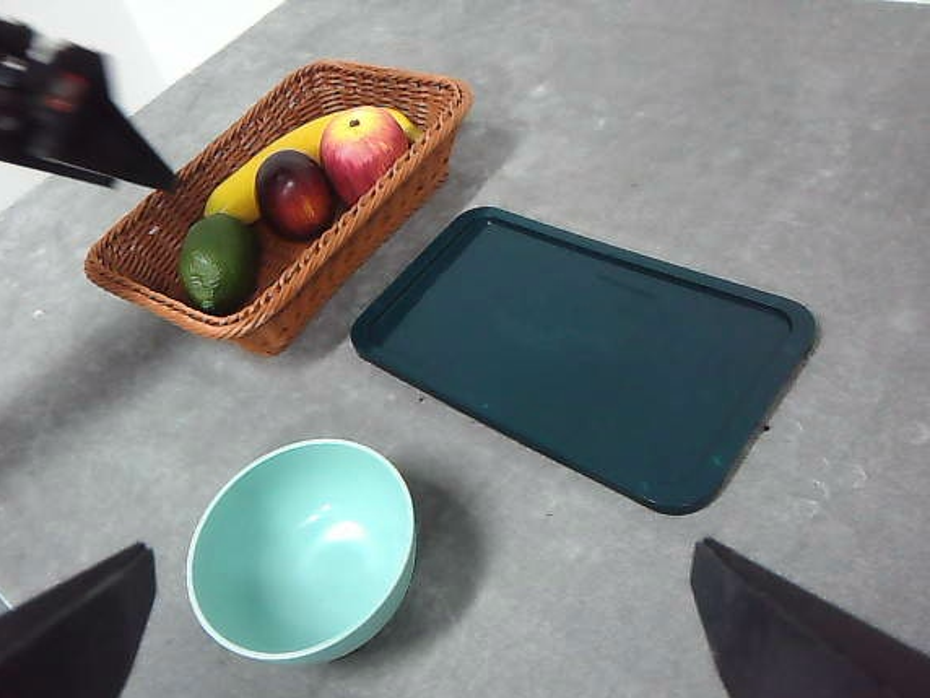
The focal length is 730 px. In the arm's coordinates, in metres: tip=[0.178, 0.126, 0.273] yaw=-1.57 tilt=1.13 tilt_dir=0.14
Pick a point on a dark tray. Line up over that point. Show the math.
Dark tray: at (589, 349)
Going straight down, the gripper lands: below the picture
Error right in the picture ~ 0.041 m
Error up in the picture ~ 0.271 m
Picture right, in the arm's axes = (cos(yaw), sin(yaw)) = (cos(-1.57), sin(-1.57)) = (0.001, -1.000)
Picture up, in the arm's axes = (-sin(yaw), cos(yaw)) = (1.000, 0.001)
Move = error right * picture right + error up * picture up = 0.041 * (0.001, -1.000) + 0.271 * (1.000, 0.001) = (0.271, -0.041) m
Target = tip + move = (0.178, 0.126) + (0.271, -0.041) = (0.449, 0.085) m
Distance to move = sqrt(0.271**2 + (-0.041)**2) = 0.274 m
Lined up already (within 0.02 m)? 0.274 >= 0.02, so no
